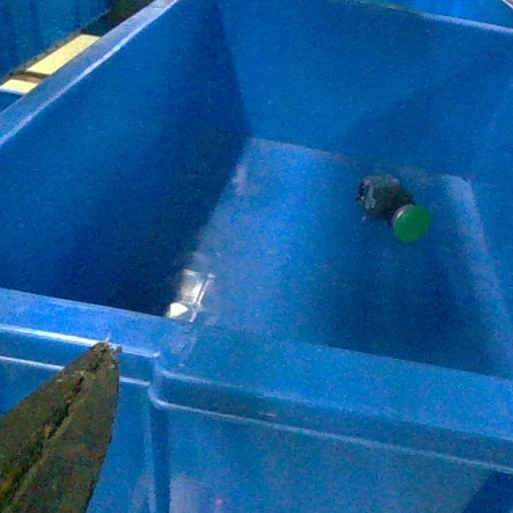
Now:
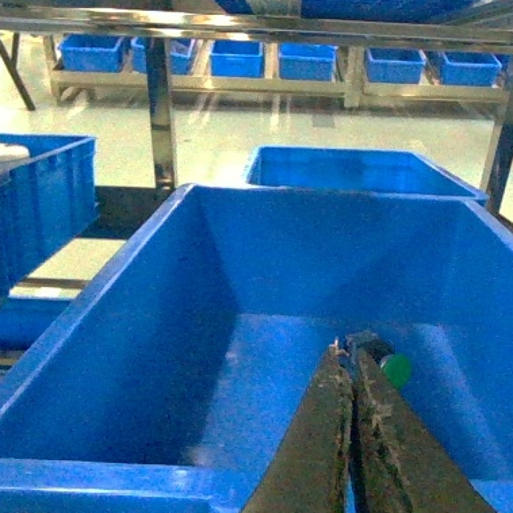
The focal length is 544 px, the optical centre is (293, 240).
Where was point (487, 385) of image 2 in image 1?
[512, 250]
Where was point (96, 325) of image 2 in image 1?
[60, 122]
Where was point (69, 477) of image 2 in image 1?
out of view
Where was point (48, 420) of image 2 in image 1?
out of view
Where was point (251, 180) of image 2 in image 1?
out of view
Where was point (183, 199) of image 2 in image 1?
out of view
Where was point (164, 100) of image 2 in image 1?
out of view
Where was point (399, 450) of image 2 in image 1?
on the gripper
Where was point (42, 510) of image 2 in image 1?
out of view
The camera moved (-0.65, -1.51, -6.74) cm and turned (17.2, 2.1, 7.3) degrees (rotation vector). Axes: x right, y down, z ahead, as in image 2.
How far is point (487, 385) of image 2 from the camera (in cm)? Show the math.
Match in image 1: (512, 250)
Lens distortion: small
Corrected for the turn = (512, 250) rotated by (-17.2, -2.1, -7.3) degrees = (508, 389)
Shift in x = 508 - 487 = 21 px
Pixels from centre = 508 - 293 = 215 px
Depth = (focal length · move right - pixels from centre · move ahead) / shift = (544 · (-0.65) - 215 · (-6.74)) / 21 = (-353.6 - (-1449.1)) / 21 = 1095.5 / 21 = 52.2 cm
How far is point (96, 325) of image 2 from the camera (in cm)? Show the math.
Match in image 1: (60, 122)
Lens distortion: small
Corrected for the turn = (60, 122) rotated by (-17.2, -2.1, -7.3) degrees = (36, 318)
Shift in x = 36 - 96 = -60 px
Pixels from centre = 36 - 293 = -257 px
Depth = (focal length · move right - pixels from centre · move ahead) / shift = (544 · (-0.65) - (-257) · (-6.74)) / (-60) = (-353.6 - 1732.18) / (-60) = -2085.78 / (-60) = 34.8 cm
